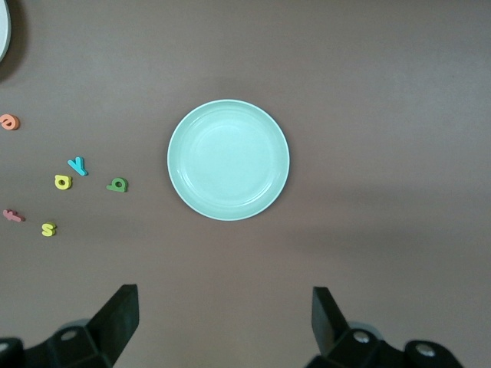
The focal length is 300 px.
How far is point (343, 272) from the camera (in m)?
0.55
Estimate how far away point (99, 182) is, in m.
0.52
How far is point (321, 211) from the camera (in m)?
0.53
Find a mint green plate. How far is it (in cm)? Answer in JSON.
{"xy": [229, 156], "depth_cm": 50.3}
